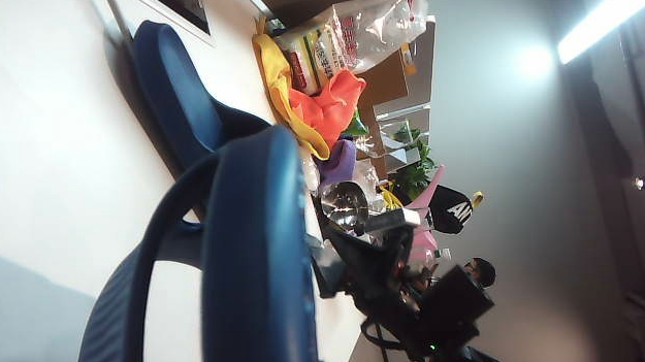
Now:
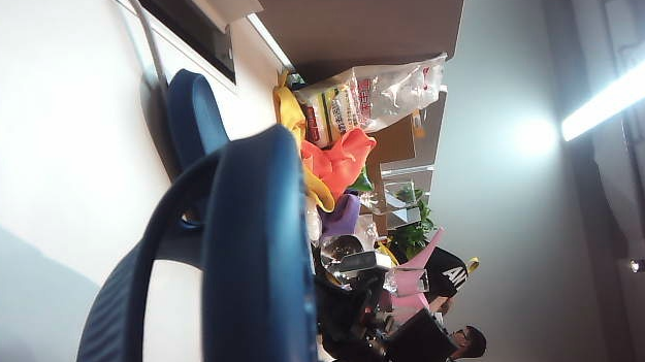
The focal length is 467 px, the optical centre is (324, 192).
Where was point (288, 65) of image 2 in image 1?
[265, 10]
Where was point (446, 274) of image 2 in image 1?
[451, 211]
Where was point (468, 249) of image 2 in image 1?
[470, 183]
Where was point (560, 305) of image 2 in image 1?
[567, 229]
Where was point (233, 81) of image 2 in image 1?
[207, 32]
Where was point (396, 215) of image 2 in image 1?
[394, 156]
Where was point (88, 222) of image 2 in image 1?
[66, 190]
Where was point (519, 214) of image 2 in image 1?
[520, 143]
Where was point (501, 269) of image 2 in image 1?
[505, 201]
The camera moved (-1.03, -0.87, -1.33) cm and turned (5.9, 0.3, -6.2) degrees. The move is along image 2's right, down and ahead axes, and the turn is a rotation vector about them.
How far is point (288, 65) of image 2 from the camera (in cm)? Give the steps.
Match in image 1: (265, 10)
Lens distortion: small
Without the rotation = (265, 10) rotated by (-5.9, -0.3, 6.2) degrees = (281, 58)
Parallax in x = 281 − 288 = -7 px, too small to triangulate
Estimated depth ≈ 92.6 cm
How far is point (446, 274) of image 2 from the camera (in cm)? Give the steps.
Match in image 1: (451, 211)
Lens distortion: small
Without the rotation = (451, 211) rotated by (-5.9, -0.3, 6.2) degrees = (444, 273)
Parallax in x = 444 − 446 = -2 px, too small to triangulate
Estimated depth ≈ 206.6 cm
